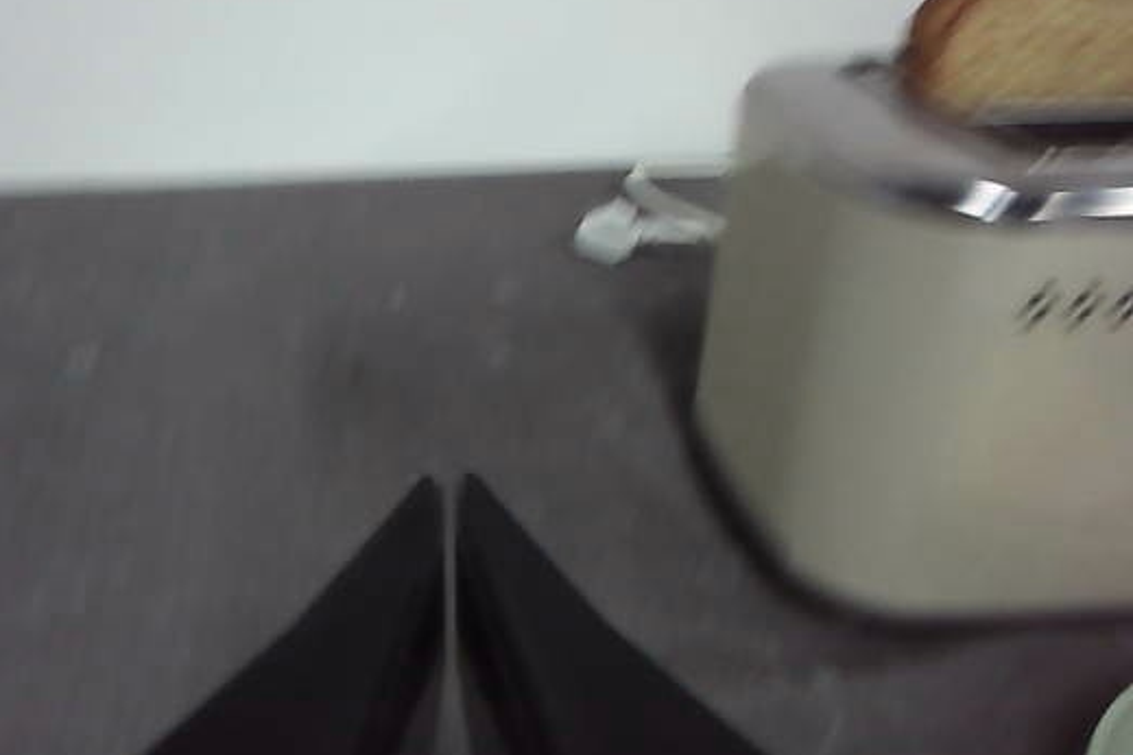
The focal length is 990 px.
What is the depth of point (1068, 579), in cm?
34.2
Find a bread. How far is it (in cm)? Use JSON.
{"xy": [1014, 44], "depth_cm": 35.9}
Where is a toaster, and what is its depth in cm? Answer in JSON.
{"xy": [917, 382], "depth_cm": 30.7}
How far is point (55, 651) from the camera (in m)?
0.36
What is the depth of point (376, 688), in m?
0.08
